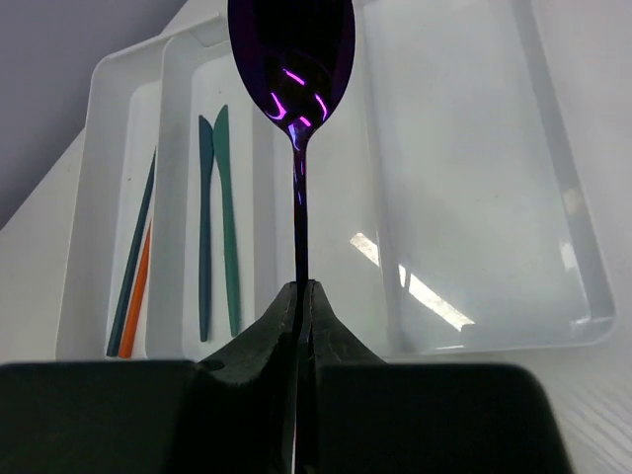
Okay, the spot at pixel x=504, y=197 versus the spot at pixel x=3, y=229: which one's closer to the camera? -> spot at pixel x=504, y=197
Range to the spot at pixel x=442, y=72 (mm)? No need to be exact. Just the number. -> 265
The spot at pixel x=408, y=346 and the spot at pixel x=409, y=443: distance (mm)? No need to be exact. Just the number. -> 210
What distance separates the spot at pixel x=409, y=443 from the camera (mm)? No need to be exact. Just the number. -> 29
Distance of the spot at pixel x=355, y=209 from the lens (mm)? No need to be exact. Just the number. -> 262
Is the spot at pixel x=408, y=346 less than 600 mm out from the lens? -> yes
